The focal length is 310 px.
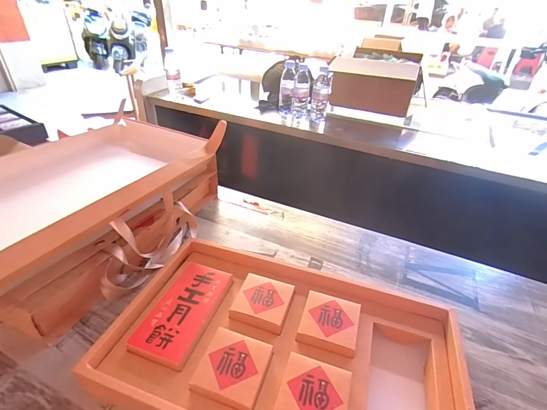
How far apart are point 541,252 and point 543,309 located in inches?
25.59

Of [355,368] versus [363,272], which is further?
[363,272]

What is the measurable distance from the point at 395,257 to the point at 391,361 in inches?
9.78

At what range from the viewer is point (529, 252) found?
1096 mm

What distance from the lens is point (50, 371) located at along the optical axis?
0.444 metres

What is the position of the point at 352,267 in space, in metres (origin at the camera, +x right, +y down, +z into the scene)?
(0.165, 0.130, 0.642)

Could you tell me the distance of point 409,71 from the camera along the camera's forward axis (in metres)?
1.091

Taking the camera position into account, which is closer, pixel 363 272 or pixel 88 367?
pixel 88 367

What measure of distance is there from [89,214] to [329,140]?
92.3cm

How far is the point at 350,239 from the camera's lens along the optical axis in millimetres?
713

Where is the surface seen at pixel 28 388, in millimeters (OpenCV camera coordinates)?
(-336, 252, 423)

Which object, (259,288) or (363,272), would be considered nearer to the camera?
(259,288)

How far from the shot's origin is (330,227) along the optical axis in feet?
2.455

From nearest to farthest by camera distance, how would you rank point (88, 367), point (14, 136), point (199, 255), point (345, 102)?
point (88, 367), point (199, 255), point (14, 136), point (345, 102)

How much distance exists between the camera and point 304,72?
1071mm

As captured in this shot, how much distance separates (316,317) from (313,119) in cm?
81.8

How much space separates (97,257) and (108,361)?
19.3 cm

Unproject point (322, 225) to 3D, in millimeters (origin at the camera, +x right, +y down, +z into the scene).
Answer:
(120, 49, 755)

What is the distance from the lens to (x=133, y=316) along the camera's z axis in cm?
47.2

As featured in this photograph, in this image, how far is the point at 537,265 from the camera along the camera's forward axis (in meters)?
1.086

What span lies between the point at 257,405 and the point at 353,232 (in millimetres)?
450

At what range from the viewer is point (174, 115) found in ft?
4.426

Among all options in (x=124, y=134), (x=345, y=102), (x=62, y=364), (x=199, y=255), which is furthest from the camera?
(x=345, y=102)
